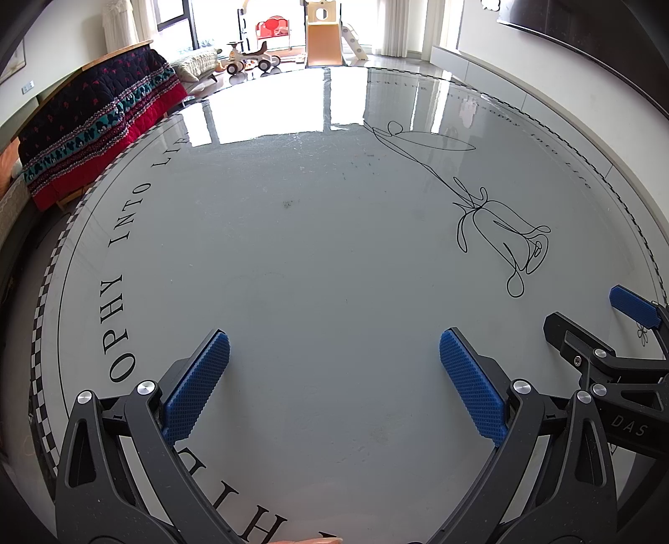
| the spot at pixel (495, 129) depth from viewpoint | 27 cm |
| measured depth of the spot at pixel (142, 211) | 17 cm |
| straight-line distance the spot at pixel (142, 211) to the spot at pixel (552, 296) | 31 cm |
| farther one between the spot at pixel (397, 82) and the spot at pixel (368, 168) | The spot at pixel (397, 82) |
